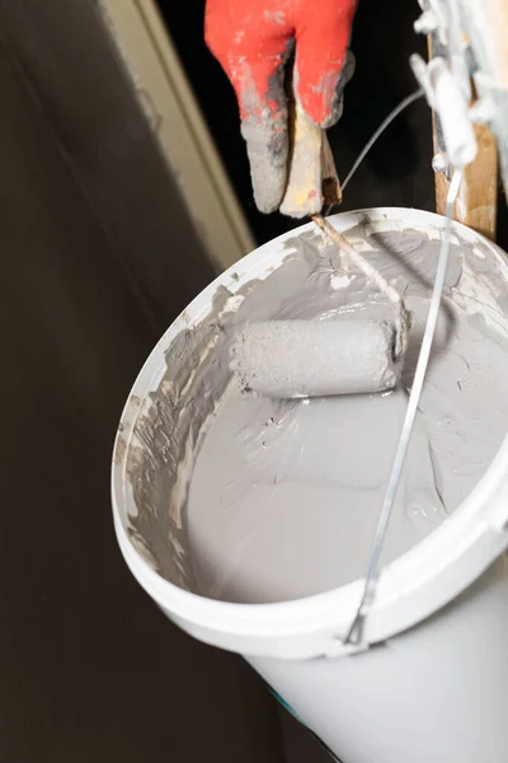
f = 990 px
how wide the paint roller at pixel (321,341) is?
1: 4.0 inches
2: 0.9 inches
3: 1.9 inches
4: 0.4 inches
1
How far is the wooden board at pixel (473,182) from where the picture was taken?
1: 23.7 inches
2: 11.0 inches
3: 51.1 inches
1
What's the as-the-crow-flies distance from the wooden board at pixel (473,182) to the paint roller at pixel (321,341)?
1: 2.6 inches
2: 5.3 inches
2
